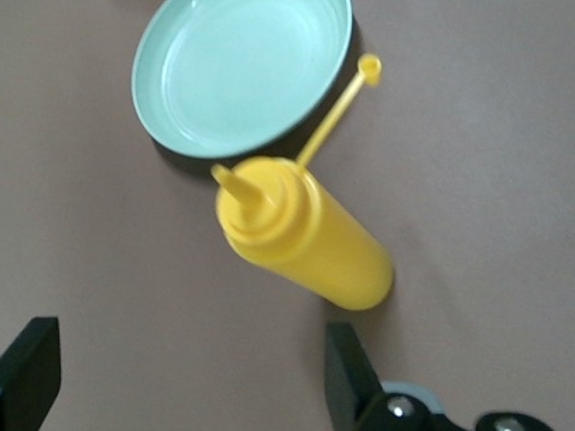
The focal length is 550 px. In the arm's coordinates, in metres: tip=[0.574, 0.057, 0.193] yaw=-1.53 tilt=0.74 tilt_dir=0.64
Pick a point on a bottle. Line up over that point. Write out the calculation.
Bottle: pixel (307, 231)
Where the gripper would land: (366, 377)
Offset right in the image: about 0.016 m, after correcting for the viewing angle (in raw pixels, the point is left of the landing spot)
Offset up in the image: about 0.049 m
Image right, in the arm's axes = (cos(yaw), sin(yaw)) = (cos(-1.53), sin(-1.53)) = (0.041, -0.999)
Image up, in the arm's axes = (-sin(yaw), cos(yaw)) = (0.999, 0.041)
Move = offset right * image right + offset up * image up = 0.016 * (0.041, -0.999) + 0.049 * (0.999, 0.041) = (0.050, -0.014) m
Goal = tip + move = (0.574, 0.057) + (0.050, -0.014) = (0.624, 0.043) m
Length of the move = sqrt(0.050^2 + (-0.014)^2) = 0.052 m
Already lined up (within 0.02 m)? 0.052 >= 0.02, so no
